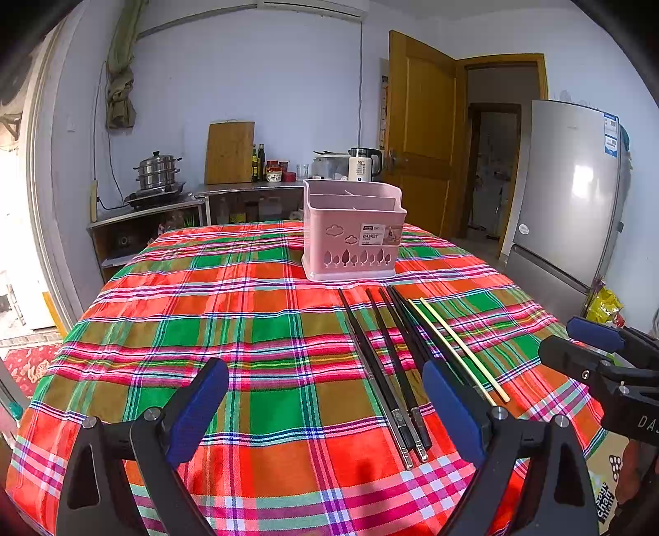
From the viewpoint of this photo, the spot at (281, 151) is 1586 mm away.
Of the spot at (234, 308) and the spot at (419, 262), the one in front from the camera's view is the spot at (234, 308).
The z-distance from the camera to the spot at (300, 121) is 1520 mm.
Relative to the camera, the spot at (343, 283) sits at a depth of 375 mm.
